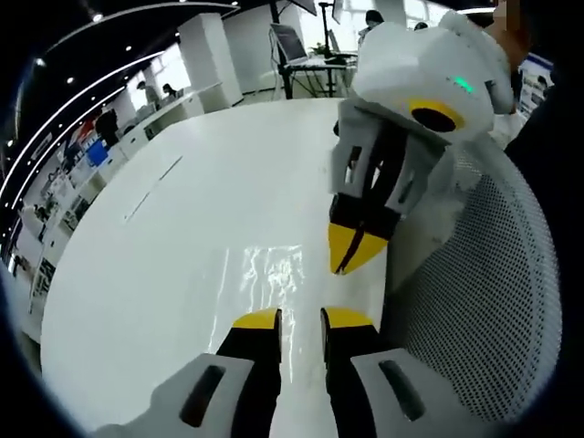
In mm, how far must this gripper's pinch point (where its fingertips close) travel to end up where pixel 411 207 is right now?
106

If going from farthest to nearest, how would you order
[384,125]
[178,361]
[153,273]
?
1. [153,273]
2. [178,361]
3. [384,125]

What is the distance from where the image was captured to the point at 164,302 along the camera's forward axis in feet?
0.72

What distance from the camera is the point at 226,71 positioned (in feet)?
10.50

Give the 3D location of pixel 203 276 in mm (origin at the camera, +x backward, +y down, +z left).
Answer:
(-243, 79, 134)

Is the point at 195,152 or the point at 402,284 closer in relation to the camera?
the point at 402,284

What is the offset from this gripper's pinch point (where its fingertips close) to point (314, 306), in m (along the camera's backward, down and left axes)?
(-0.077, 0.045, -0.021)

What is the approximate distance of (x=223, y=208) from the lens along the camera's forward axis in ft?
1.07

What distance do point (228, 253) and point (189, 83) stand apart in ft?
18.16

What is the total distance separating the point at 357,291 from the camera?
0.20 meters

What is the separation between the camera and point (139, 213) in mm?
374

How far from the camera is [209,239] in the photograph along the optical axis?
284mm

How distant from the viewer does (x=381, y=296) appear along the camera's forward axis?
19.4cm

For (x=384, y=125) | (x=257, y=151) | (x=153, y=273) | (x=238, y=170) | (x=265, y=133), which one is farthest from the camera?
(x=265, y=133)

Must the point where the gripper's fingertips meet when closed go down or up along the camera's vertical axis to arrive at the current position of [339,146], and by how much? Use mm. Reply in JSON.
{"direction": "up", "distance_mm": 98}

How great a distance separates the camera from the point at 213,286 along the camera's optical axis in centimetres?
23.1

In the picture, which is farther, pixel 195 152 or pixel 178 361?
pixel 195 152

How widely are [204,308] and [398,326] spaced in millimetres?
236

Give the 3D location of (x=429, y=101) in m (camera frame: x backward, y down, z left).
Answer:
(-0.053, -0.047, -0.052)

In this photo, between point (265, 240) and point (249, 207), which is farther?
point (249, 207)

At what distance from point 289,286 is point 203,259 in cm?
13.8

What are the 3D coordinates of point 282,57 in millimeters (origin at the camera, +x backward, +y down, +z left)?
(-666, -764, 72)

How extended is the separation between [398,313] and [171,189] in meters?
0.52

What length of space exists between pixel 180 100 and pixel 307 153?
10.565 ft

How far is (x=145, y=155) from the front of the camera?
26.68 inches

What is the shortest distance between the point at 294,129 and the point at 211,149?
0.818ft

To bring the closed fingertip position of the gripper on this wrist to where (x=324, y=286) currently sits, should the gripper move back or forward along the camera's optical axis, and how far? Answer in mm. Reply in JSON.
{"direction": "forward", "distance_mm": 91}
